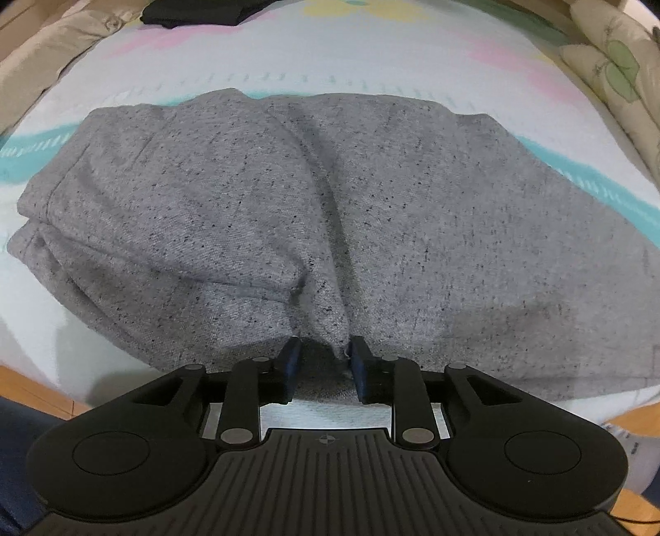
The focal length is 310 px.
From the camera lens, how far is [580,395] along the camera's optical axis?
5.50 inches

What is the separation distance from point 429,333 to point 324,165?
115mm

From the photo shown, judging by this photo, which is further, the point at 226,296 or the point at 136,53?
the point at 136,53

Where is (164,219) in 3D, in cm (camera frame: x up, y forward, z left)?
(3.2, 15.4, 8.9)

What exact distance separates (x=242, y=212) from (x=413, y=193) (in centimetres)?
10.0

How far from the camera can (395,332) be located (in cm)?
15.2

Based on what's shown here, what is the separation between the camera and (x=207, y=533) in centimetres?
3.5

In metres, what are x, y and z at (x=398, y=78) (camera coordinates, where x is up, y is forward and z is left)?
(0.226, 0.294, -0.082)

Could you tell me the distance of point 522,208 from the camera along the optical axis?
187 millimetres

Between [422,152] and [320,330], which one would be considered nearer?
[320,330]

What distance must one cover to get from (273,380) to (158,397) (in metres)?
0.037

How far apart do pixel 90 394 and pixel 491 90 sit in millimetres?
518

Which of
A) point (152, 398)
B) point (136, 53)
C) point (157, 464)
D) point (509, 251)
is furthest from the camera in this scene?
point (136, 53)

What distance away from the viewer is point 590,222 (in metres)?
0.191

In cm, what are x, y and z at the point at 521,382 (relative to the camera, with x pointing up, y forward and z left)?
(-5.8, 14.1, -10.8)

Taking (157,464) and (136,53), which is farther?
(136,53)

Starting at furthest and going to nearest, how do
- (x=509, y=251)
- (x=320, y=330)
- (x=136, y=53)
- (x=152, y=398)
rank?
(x=136, y=53) > (x=509, y=251) > (x=320, y=330) > (x=152, y=398)

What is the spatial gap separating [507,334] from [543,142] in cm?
28.8

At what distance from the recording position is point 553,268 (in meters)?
0.173

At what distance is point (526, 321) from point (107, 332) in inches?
9.74

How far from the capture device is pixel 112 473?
0.141ft

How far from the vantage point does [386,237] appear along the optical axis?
168mm

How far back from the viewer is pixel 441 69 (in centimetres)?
32.0
